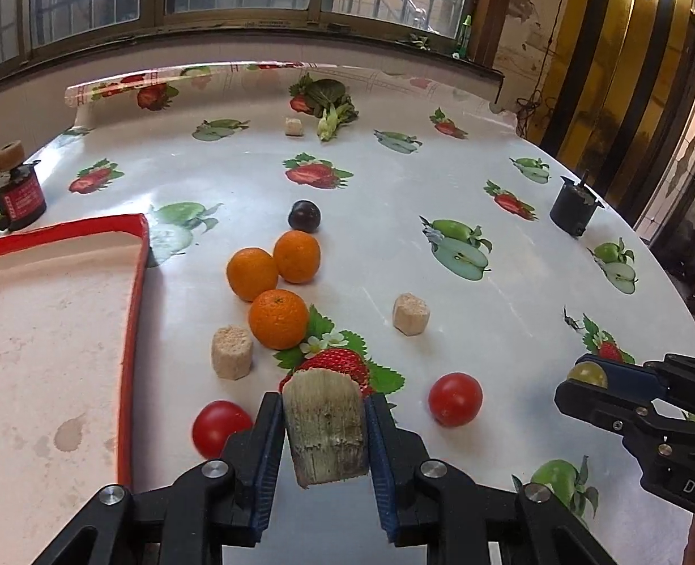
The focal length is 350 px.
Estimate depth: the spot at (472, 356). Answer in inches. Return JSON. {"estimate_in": 9.0}
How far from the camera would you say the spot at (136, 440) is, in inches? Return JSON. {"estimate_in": 5.8}
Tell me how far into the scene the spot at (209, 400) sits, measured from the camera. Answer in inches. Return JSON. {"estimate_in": 6.8}
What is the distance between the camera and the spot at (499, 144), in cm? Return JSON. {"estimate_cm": 62.0}
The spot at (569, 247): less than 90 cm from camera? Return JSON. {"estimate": true}
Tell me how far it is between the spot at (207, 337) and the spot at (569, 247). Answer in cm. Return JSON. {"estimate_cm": 42.3}
